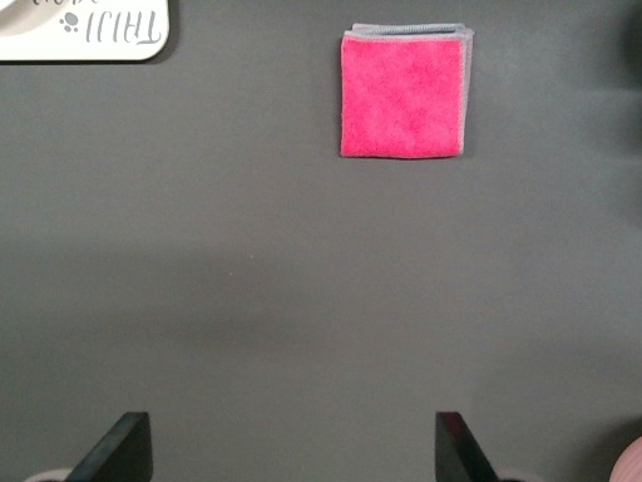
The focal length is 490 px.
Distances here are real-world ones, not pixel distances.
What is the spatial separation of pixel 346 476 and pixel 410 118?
42.3cm

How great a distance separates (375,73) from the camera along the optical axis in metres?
0.468

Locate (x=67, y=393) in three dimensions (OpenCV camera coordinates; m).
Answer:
(-0.314, 0.189, 0.588)

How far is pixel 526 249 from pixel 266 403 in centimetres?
34.1

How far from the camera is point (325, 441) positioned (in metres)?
0.575

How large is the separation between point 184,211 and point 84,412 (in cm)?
29.2

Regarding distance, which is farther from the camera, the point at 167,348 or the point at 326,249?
the point at 167,348

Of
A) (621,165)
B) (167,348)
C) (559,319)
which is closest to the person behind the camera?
(621,165)

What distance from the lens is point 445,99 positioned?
1.536ft

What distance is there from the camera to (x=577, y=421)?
542 mm

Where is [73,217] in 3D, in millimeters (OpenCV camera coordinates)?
(-280, -26, 544)

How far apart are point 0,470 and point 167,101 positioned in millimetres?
532

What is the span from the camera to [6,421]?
0.604 meters

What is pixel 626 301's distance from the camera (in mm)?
510

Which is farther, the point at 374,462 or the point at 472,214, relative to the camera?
the point at 374,462

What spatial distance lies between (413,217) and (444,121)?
0.101 m

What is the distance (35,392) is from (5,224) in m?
0.212

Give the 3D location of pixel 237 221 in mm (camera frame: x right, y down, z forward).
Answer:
(-90, -21, 528)

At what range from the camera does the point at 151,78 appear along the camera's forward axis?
504 mm

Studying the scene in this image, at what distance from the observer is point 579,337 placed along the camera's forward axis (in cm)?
52.2

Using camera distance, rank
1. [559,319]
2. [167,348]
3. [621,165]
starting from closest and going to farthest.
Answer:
1. [621,165]
2. [559,319]
3. [167,348]

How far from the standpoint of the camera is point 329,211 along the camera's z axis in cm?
51.7

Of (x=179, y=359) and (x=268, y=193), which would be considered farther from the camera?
(x=179, y=359)
